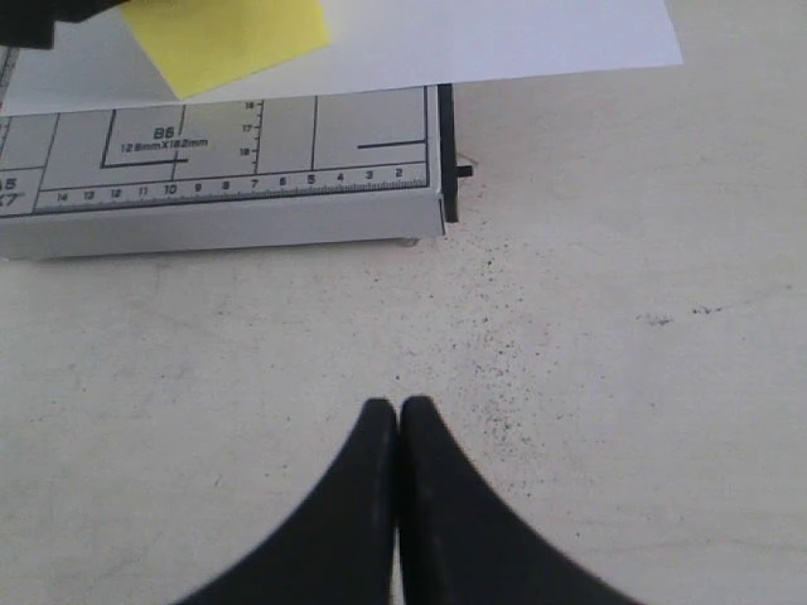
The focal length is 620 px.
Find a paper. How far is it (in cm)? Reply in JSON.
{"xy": [203, 44], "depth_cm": 21.6}
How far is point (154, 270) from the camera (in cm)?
25.1
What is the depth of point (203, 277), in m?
0.246
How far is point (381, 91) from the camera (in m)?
0.223
